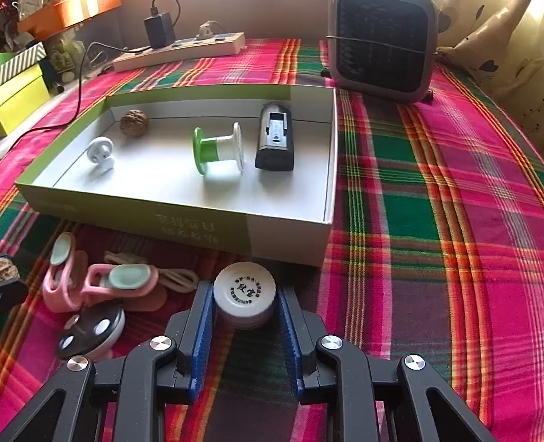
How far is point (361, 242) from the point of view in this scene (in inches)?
6.04

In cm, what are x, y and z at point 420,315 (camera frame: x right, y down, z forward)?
(7.7, 4.8, 12.2)

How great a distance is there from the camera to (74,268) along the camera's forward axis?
13.3 cm

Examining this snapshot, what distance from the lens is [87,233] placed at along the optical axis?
163 millimetres

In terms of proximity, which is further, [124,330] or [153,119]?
[153,119]

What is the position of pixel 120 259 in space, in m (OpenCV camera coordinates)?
(-0.081, 0.021, 0.132)

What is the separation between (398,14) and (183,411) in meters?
0.336

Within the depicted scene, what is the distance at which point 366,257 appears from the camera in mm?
146

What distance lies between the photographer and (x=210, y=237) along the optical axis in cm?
14.2

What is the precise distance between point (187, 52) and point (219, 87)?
0.858ft

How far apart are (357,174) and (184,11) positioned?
59.8cm

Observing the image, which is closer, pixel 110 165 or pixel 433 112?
pixel 110 165

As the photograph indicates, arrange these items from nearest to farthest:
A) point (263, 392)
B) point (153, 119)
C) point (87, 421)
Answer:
point (87, 421) < point (263, 392) < point (153, 119)

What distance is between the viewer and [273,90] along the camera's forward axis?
216 mm

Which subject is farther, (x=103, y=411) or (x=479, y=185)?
(x=479, y=185)

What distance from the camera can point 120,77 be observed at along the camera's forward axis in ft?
1.298

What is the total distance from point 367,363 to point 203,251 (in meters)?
0.109

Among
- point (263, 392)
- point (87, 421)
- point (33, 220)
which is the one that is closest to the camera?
point (87, 421)

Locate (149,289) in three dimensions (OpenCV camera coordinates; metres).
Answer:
(-0.055, 0.032, 0.116)

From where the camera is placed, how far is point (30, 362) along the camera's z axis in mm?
101

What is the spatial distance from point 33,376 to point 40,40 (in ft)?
2.339

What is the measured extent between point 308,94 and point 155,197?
0.480ft

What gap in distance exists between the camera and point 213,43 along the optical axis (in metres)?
0.382
